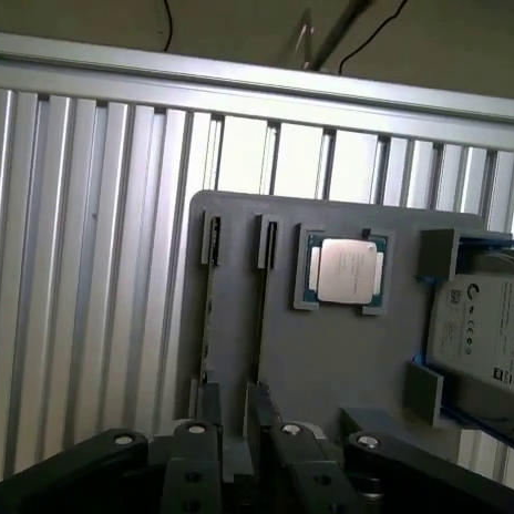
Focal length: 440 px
From where the camera stands, is the square silver processor chip @ (347, 260) or the white label @ (492, 324) closer? Answer: When the square silver processor chip @ (347, 260) and the white label @ (492, 324) are compared by distance to the camera, the closer is the white label.
How wide is the square silver processor chip @ (347, 260), so I know how far to open the claw? Answer: From the image, the width of the square silver processor chip @ (347, 260) is estimated at 1.5 inches.
